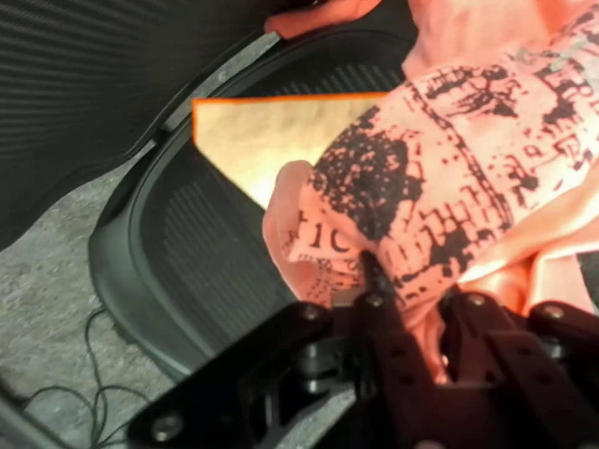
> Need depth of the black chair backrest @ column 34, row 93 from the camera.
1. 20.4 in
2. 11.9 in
2
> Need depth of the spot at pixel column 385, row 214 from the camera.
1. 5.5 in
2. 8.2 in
1
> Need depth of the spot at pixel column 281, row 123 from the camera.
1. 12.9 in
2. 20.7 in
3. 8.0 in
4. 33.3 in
2
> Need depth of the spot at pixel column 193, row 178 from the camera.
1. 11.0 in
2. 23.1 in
2
